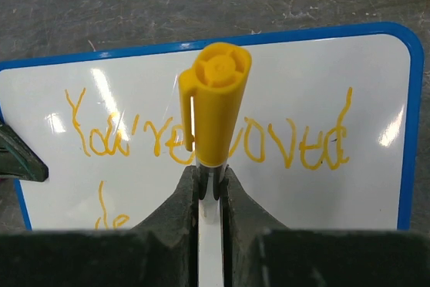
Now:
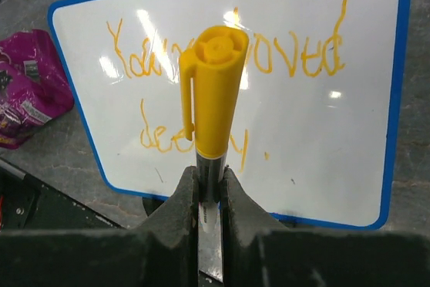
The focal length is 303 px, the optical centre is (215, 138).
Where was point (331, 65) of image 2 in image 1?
[334, 159]
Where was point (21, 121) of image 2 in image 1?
out of view
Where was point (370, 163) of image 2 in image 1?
hidden
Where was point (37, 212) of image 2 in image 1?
out of view
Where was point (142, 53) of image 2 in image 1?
[107, 129]
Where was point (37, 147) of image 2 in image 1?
out of view
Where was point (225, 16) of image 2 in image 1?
hidden
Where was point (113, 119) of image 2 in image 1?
[62, 202]
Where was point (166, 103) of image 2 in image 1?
[132, 188]
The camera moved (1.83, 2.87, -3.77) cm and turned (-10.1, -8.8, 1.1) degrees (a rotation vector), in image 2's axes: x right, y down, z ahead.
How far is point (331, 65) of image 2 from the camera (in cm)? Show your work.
In image 1: (334, 159)
Lens distortion: small
Without the rotation = (334, 159) rotated by (10.1, 8.8, -1.1) degrees = (392, 102)
Shift in x = 392 - 331 = 61 px
Pixels from centre = 392 - 215 = 177 px
Depth = (focal length × move right - pixels from centre × move ahead) / shift = (303 × 1.83 - 177 × (-3.77)) / 61 = (554.49 - (-667.29)) / 61 = 1221.78 / 61 = 20.0 cm
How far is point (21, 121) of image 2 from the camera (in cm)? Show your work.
In image 1: out of view, so can't triangulate
Depth by eye ≈ 42.9 cm
